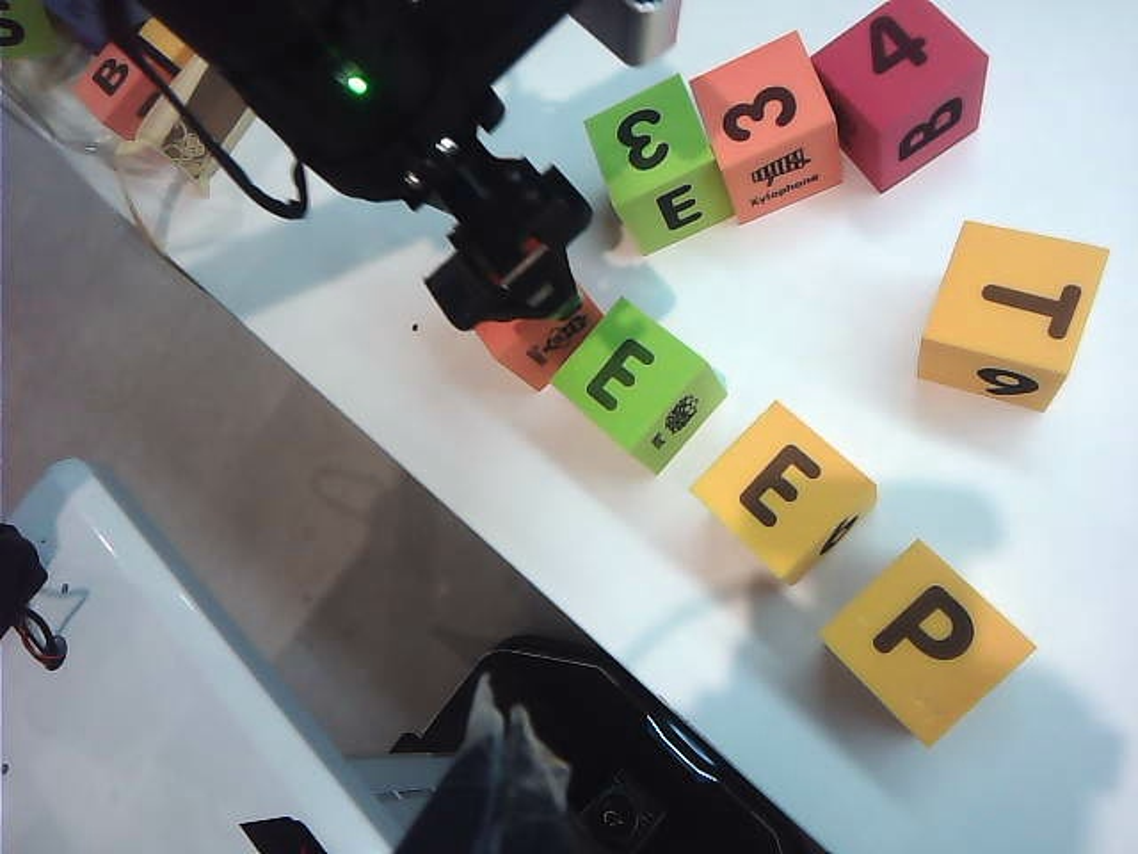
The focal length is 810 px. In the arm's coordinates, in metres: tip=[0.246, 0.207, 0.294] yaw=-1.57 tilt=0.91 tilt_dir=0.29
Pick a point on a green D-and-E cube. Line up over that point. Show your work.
Green D-and-E cube: pixel (633, 378)
Going straight down, the gripper lands at: (781, 707)
Error right in the picture ≈ -0.048 m
Error up in the picture ≈ 0.130 m
Picture right, in the arm's axes = (cos(yaw), sin(yaw)) = (cos(-1.57), sin(-1.57)) = (0.001, -1.000)
Picture up, in the arm's axes = (-sin(yaw), cos(yaw)) = (1.000, 0.001)
Move = error right * picture right + error up * picture up = -0.048 * (0.001, -1.000) + 0.130 * (1.000, 0.001) = (0.130, 0.048) m
Target = tip + move = (0.246, 0.207) + (0.130, 0.048) = (0.376, 0.255) m
Distance to move = sqrt(0.130^2 + 0.048^2) = 0.139 m
Lined up before moving (within 0.02 m)? 0.139 >= 0.02, so no
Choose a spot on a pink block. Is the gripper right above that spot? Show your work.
Pink block: pixel (765, 107)
Going straight down, the gripper lands at: (781, 707)
Error right in the picture ≈ 0.013 m
Error up in the picture ≈ 0.246 m
Picture right, in the arm's axes = (cos(yaw), sin(yaw)) = (cos(-1.57), sin(-1.57)) = (0.001, -1.000)
Picture up, in the arm's axes = (-sin(yaw), cos(yaw)) = (1.000, 0.001)
Move = error right * picture right + error up * picture up = 0.013 * (0.001, -1.000) + 0.246 * (1.000, 0.001) = (0.246, -0.013) m
Target = tip + move = (0.246, 0.207) + (0.246, -0.013) = (0.492, 0.194) m
Distance to move = sqrt(0.246^2 + (-0.013)^2) = 0.246 m
Lined up (within 0.02 m)? 0.246 >= 0.02, so no
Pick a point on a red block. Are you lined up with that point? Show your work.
Red block: pixel (902, 75)
Going straight down, the gripper lands at: (781, 707)
Error right in the picture ≈ 0.068 m
Error up in the picture ≈ 0.247 m
Picture right, in the arm's axes = (cos(yaw), sin(yaw)) = (cos(-1.57), sin(-1.57)) = (0.001, -1.000)
Picture up, in the arm's axes = (-sin(yaw), cos(yaw)) = (1.000, 0.001)
Move = error right * picture right + error up * picture up = 0.068 * (0.001, -1.000) + 0.247 * (1.000, 0.001) = (0.247, -0.068) m
Target = tip + move = (0.246, 0.207) + (0.247, -0.068) = (0.493, 0.139) m
Distance to move = sqrt(0.247^2 + (-0.068)^2) = 0.256 m
Lined up (within 0.02 m)? 0.256 >= 0.02, so no
